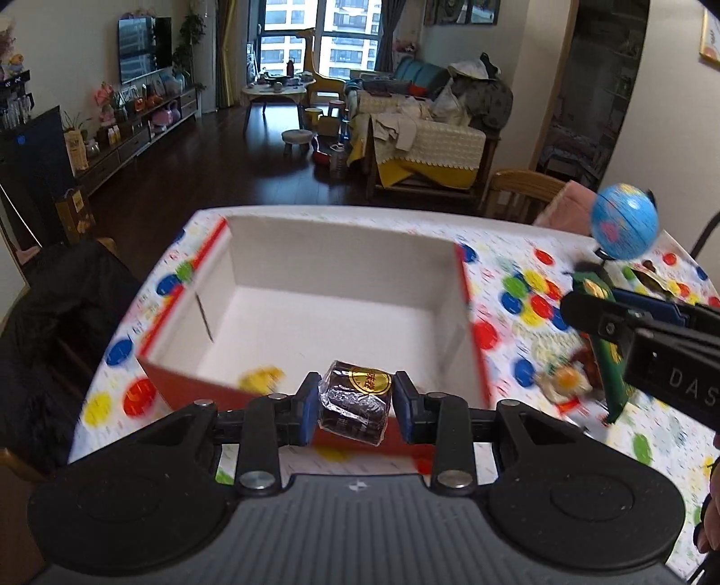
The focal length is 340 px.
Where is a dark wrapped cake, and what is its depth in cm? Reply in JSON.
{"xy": [353, 407], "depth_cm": 13.3}
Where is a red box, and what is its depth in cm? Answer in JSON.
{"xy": [468, 310], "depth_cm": 30.4}
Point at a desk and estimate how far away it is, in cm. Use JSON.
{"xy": [501, 265], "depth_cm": 53.2}
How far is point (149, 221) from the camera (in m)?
1.797
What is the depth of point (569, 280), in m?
0.530
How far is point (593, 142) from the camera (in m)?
2.670
